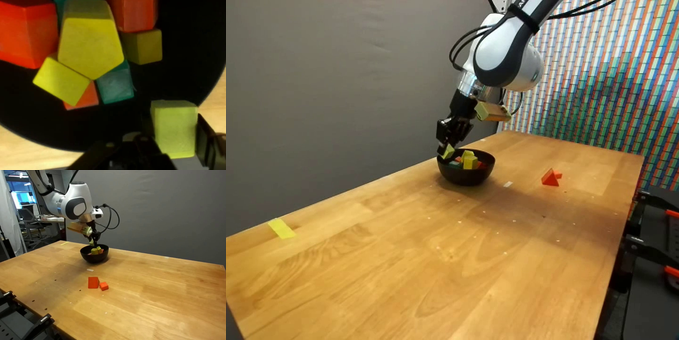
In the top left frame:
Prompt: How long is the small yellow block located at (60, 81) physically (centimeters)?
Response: 2.8

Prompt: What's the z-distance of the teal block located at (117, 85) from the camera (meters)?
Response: 0.176

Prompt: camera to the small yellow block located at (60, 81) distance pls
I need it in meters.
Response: 0.133

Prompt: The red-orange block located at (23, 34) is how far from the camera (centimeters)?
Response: 13.8

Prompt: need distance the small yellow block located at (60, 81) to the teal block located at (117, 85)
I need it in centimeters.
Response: 5.3

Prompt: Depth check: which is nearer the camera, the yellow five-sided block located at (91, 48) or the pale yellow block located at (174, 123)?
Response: yellow five-sided block

